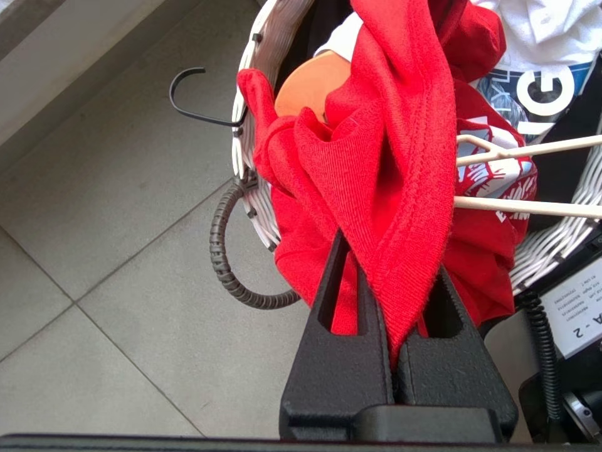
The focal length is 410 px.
[request] Which is closer to where the photo was taken from, the spot at (578,117) or the spot at (167,223)?
[reply] The spot at (578,117).
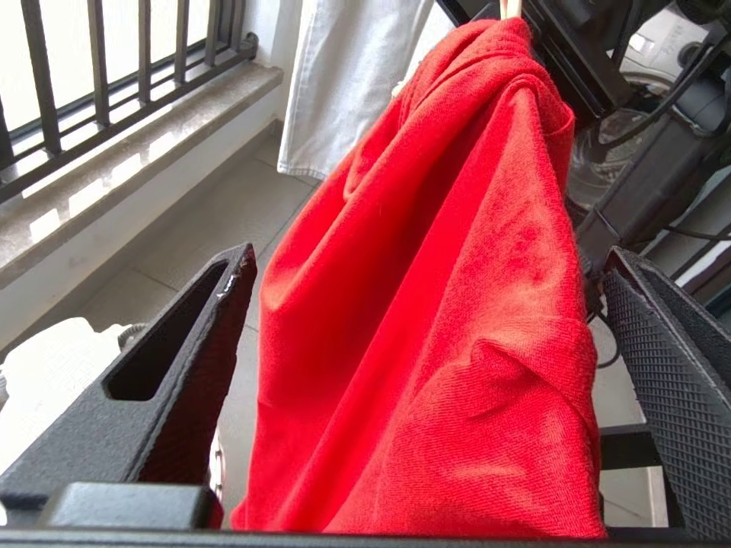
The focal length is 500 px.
[request] Which is closer to where the photo was taken from, the spot at (12,376) or the spot at (110,237)?
[reply] The spot at (12,376).
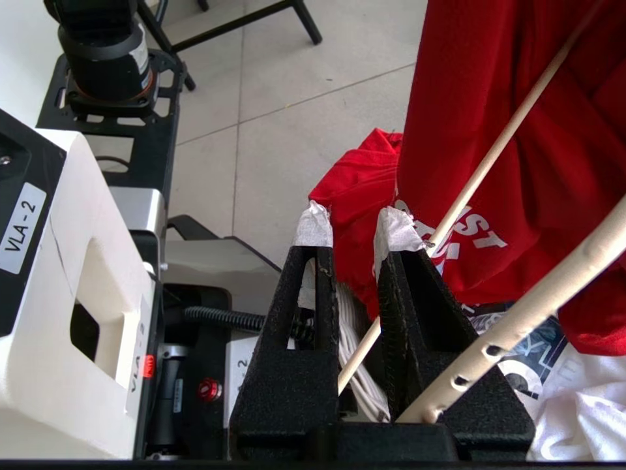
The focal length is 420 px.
[request] Which is closer to where the photo was taken from, the spot at (330,89) or the black printed T-shirt at (535,365)?
[reply] The black printed T-shirt at (535,365).
